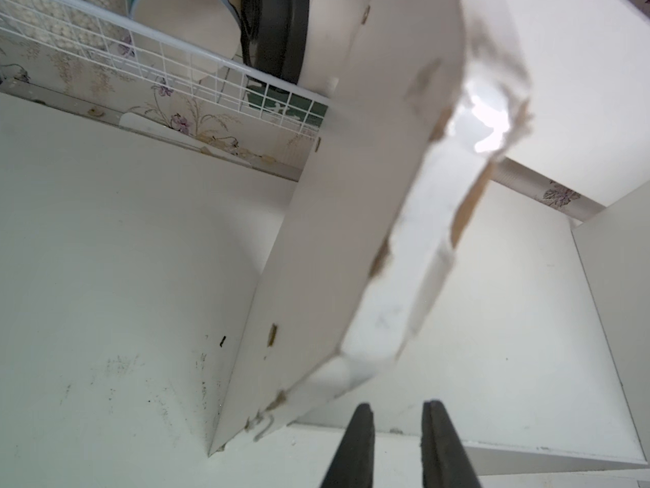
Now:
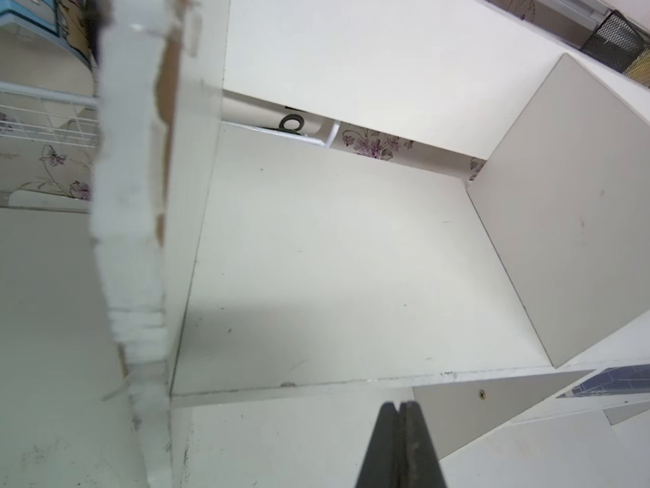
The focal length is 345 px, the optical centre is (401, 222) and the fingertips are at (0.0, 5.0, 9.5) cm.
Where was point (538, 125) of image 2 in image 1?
out of view
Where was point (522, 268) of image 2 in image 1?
[627, 344]
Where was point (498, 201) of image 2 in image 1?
[609, 258]
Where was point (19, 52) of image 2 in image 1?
out of view
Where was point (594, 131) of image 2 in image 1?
out of view
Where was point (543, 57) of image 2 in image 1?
out of view
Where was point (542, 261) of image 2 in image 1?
out of view
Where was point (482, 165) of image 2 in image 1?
[600, 210]
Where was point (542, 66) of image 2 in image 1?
out of view
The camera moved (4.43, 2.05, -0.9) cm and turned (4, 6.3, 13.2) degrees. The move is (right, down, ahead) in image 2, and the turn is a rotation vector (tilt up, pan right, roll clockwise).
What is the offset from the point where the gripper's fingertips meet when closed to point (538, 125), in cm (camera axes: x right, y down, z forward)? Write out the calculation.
In image 1: out of view, so can't triangulate
Depth by eye ≈ 21.5 cm
Right of the camera ≈ 8.6 cm
Down from the camera ≈ -5.6 cm
From the fingertips = (right, down, depth) − fingertips = (8.6, -5.6, 21.5) − (0.0, 5.0, 9.5) = (8.6, -10.6, 12.0) cm
Would the fingertips close on that exact spot? no
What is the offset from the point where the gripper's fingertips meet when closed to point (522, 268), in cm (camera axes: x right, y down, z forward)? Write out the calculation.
In image 1: (627, 344)
Lens distortion: small
Corrected for the turn = (627, 344) rotated by (-4, -6.3, -13.2) degrees = (603, 314)
Shift in x = 603 − 522 = 81 px
Pixels from centre = 603 − 401 = 202 px
Depth = (focal length × move right − pixels from centre × move ahead) ÷ shift = (345 × 4.43 − 202 × (-0.9)) ÷ 81 = (1528.35 − (-181.8)) ÷ 81 = 1710.15 ÷ 81 = 21.1 cm
Right of the camera ≈ 7.4 cm
Down from the camera ≈ 2.6 cm
From the fingertips = (right, down, depth) − fingertips = (7.4, 2.6, 21.1) − (0.0, 5.0, 9.5) = (7.4, -2.4, 11.6) cm
Would the fingertips close on that exact spot? no
